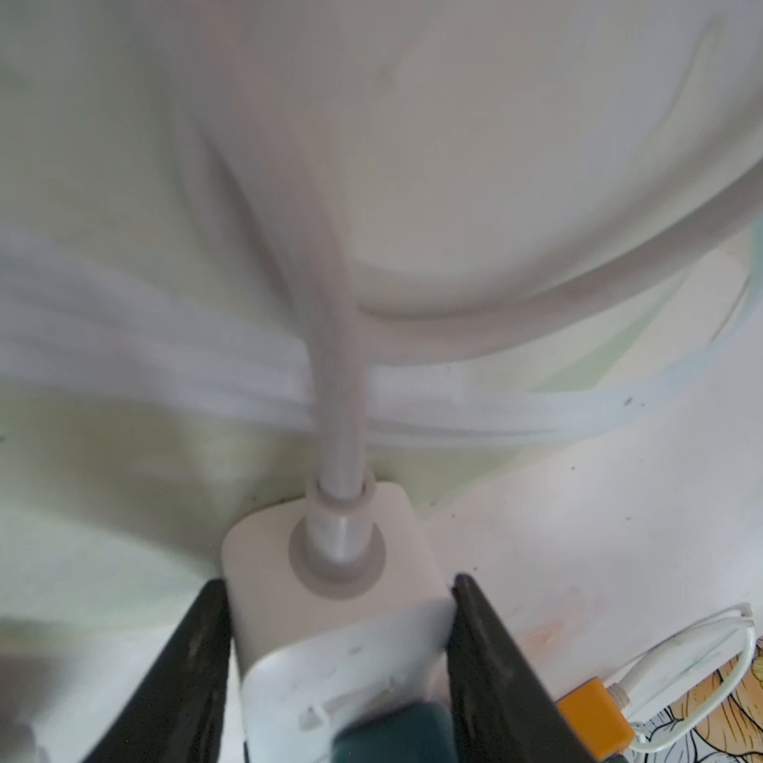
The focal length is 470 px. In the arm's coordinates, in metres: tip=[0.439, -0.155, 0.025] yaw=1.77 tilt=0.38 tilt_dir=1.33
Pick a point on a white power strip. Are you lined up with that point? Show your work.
White power strip: at (338, 654)
Spot straight below the gripper: (341, 607)
Error right in the picture ≈ -0.004 m
Error up in the picture ≈ 0.006 m, ignoring height (the point only appears below the landing spot because of the viewpoint)
Picture right, in the arm's axes = (cos(yaw), sin(yaw)) = (cos(1.77), sin(1.77)) = (-0.198, 0.980)
Picture up, in the arm's axes = (-sin(yaw), cos(yaw)) = (-0.980, -0.198)
Move = error right × picture right + error up × picture up = -0.004 × (-0.198, 0.980) + 0.006 × (-0.980, -0.198) = (-0.005, -0.005) m
Target = tip + move = (0.439, -0.155) + (-0.005, -0.005) = (0.434, -0.160) m
Distance to move = √((-0.005)² + (-0.005)²) = 0.007 m
Lined up (within 0.02 m)? 0.007 < 0.02, so yes
